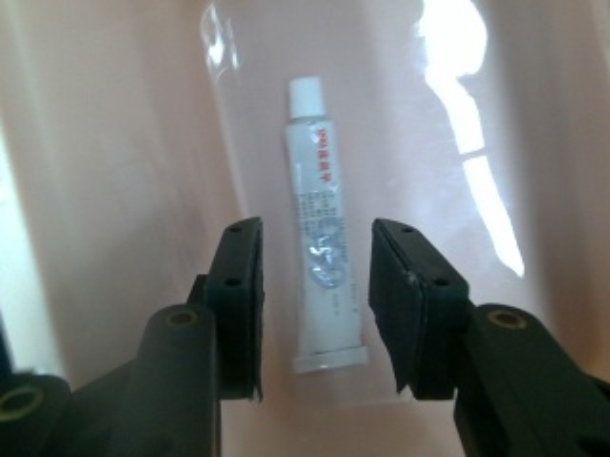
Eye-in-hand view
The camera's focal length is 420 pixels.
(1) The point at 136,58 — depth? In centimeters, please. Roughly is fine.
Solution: 12 cm
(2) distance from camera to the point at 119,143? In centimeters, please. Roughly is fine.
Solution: 9 cm
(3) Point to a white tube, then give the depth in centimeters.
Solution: 321,229, 19 cm
